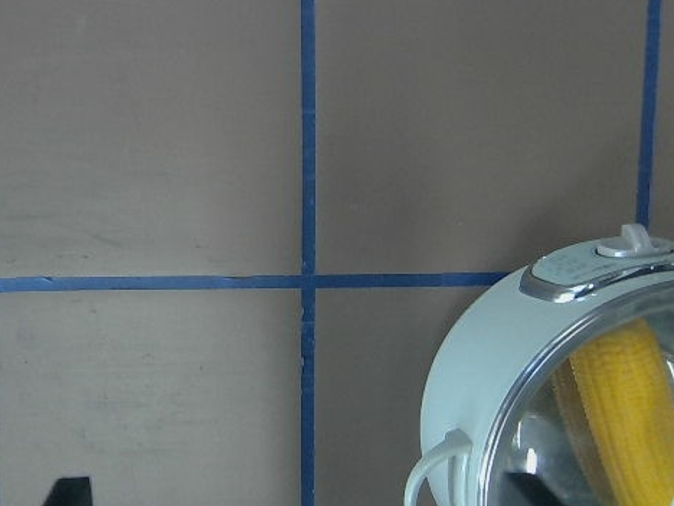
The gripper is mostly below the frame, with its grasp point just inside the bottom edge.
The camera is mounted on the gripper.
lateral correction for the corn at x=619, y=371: Right.
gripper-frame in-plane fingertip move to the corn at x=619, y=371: Right 21.5 cm / down 3.9 cm.
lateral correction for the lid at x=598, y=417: Right.
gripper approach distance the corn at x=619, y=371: 23.3 cm.
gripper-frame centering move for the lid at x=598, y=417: Right 21.3 cm / down 7.4 cm.
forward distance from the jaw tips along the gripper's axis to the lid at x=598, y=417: 24.9 cm.
